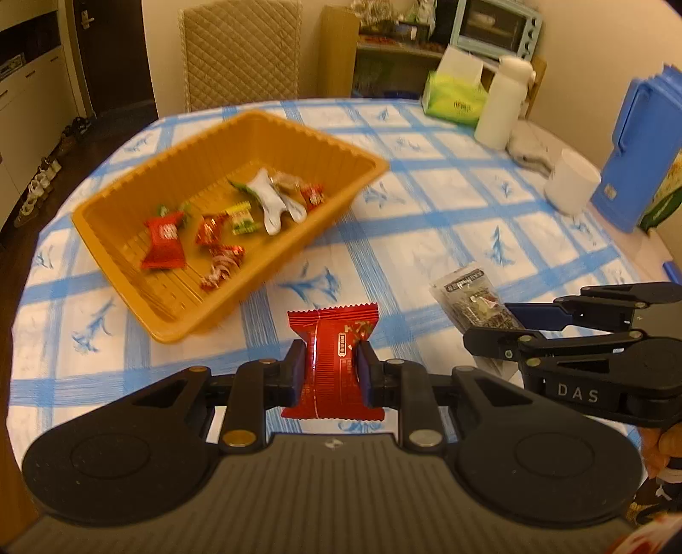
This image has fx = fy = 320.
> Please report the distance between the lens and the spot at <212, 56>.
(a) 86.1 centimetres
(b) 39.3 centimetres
a
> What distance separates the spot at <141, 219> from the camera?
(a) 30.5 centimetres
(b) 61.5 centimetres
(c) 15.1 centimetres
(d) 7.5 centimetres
a
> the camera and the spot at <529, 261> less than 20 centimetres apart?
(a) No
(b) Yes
a
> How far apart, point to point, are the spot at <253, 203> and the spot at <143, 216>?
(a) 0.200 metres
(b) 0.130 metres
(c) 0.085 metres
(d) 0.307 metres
b
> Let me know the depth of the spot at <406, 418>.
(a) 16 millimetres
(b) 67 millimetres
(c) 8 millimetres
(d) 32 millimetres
b
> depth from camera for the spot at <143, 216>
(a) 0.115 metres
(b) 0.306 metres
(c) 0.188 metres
b
